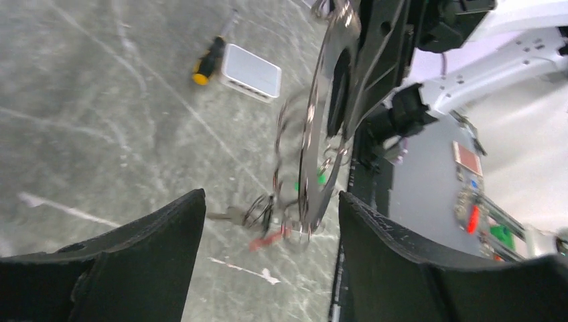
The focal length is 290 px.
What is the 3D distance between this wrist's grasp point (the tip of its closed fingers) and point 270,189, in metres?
0.317

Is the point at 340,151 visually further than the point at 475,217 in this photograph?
No

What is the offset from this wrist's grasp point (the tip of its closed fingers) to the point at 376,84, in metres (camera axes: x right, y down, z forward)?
(0.084, -0.083, 0.094)

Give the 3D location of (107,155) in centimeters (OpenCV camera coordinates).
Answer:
(-21.2, -0.8, 34.7)

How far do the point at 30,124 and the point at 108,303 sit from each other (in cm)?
34.8

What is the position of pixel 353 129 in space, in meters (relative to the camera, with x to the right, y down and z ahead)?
(0.054, -0.025, 0.222)

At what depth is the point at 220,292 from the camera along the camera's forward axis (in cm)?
37.4

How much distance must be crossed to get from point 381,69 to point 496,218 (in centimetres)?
91.7

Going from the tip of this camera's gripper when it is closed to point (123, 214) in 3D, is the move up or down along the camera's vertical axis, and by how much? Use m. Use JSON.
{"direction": "down", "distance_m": 0.043}

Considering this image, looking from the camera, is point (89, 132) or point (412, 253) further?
point (89, 132)

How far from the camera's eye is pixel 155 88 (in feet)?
1.330

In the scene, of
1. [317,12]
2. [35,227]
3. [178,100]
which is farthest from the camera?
[317,12]

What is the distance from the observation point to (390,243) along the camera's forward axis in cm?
8.3

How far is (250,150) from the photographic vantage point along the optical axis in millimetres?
465

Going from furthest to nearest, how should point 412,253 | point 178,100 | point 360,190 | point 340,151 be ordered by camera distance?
point 360,190
point 178,100
point 340,151
point 412,253

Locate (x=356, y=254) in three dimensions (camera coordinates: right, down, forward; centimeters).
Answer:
(2.9, 3.6, 11.3)

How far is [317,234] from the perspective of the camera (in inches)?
19.37

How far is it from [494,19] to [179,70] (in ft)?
1.332

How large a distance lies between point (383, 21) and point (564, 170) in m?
1.715

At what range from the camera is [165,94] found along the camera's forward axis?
412 mm

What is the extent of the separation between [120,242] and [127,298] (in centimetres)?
1.5

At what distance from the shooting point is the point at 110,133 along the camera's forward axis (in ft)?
1.168

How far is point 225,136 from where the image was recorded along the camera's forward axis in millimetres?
446

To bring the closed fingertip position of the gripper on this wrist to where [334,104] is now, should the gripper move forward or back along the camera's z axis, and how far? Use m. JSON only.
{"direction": "forward", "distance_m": 0.064}

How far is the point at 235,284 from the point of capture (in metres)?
0.388

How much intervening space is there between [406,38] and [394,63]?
0.020 m

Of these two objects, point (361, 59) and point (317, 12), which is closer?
point (361, 59)
